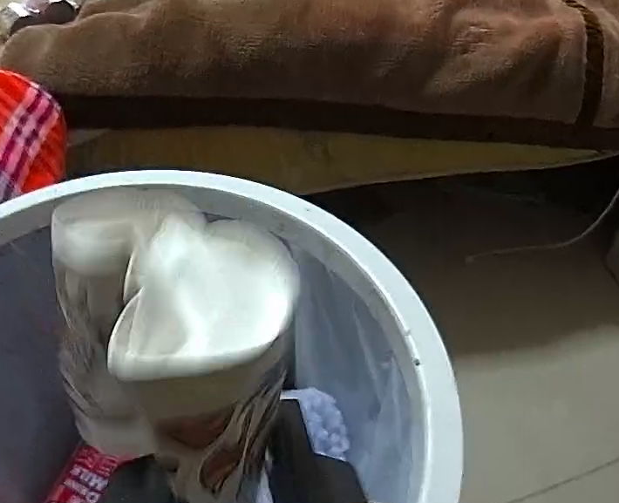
The z-distance from the camera to the surface at x=496, y=316 is 83.1 centimetres.
The distance between the lens and the surface at x=93, y=468 is 23.5 centimetres.
The surface at x=577, y=286 lies at roughly 88.2 centimetres from the camera.
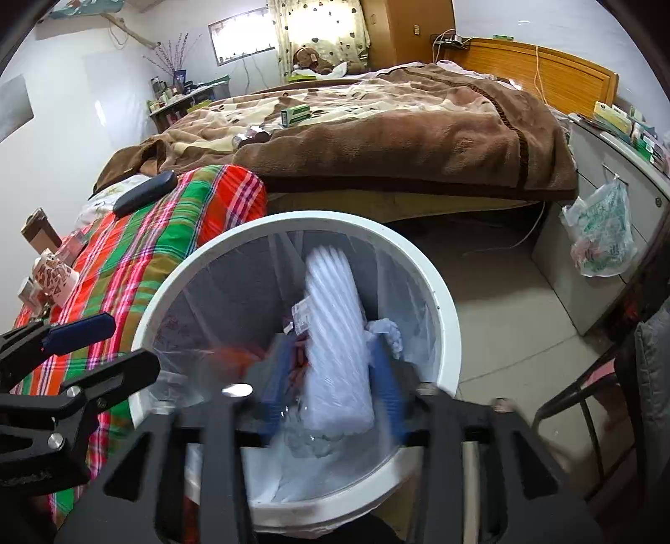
The z-distance from the camera to the surface at x=208, y=274 is 22.5 centimetres.
The distance between the lens and the surface at x=259, y=424 is 6.6 centimetres.
The surface at x=447, y=281 lies at roughly 75.7 centimetres from the camera.
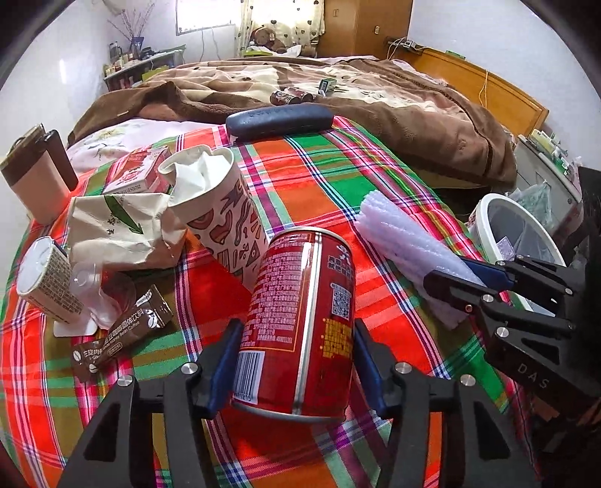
The z-distance from the camera to the surface at x=358, y=220 is 15.7 centimetres.
The distance between the lens and the surface at x=467, y=302 is 10.4 centimetres.
The surface at x=448, y=147 lies at roughly 54.6 centimetres from the camera.
